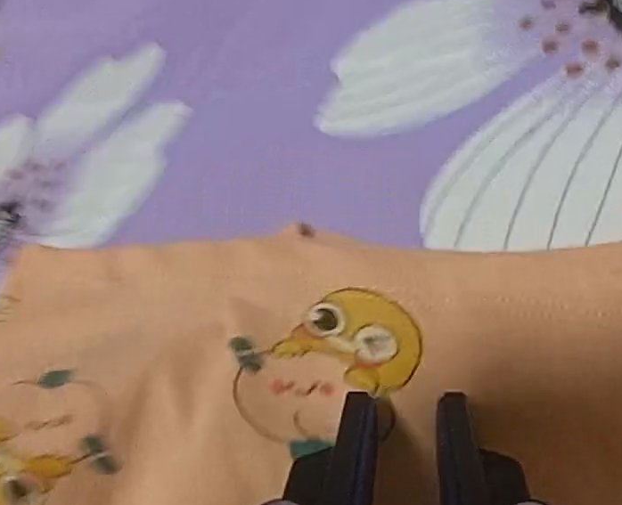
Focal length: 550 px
* **closest between the spot at pixel (115, 131) and the garment at (590, 386):** the garment at (590, 386)
* **closest to lens, the spot at pixel (598, 161) or the spot at pixel (209, 146):** the spot at pixel (598, 161)
* **the spot at pixel (549, 89) z-depth:** 6.5 inches
* **the spot at pixel (202, 399) camera depth:** 5.5 inches
* **the spot at pixel (585, 503) observed depth:** 3.6 inches
